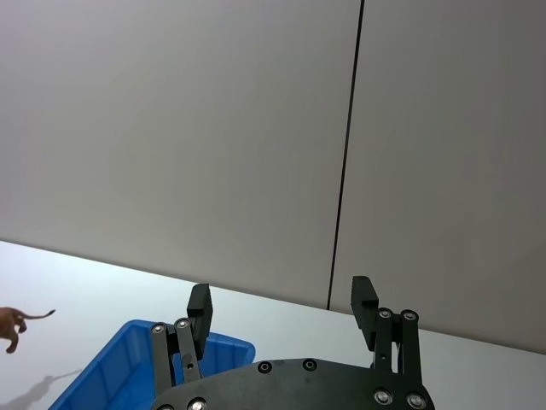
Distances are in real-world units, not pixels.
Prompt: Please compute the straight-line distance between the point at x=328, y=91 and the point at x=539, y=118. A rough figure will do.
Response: 10 inches.

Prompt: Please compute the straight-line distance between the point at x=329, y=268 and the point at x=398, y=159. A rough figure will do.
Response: 8 inches.

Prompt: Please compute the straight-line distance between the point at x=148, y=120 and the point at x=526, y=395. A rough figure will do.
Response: 26 inches.

